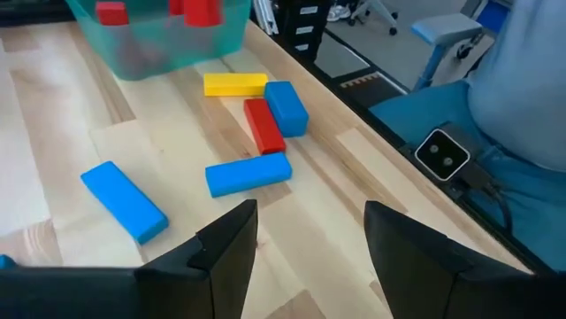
Question: how far ahead along the gripper direction is the blue block at pixel (140, 217)
Answer: Around 8.6 centimetres.

Question: how far ahead along the gripper direction is the red block at pixel (268, 137)
Answer: Around 17.8 centimetres.

Question: If you want to line up with the red block at pixel (268, 137), is it a left or a right move?
Answer: Left.

Question: Which way should you move, and how far in each direction, so you point directly at the blue block at pixel (140, 217)?
Answer: Left by 11.7 centimetres / down by 5.4 centimetres.

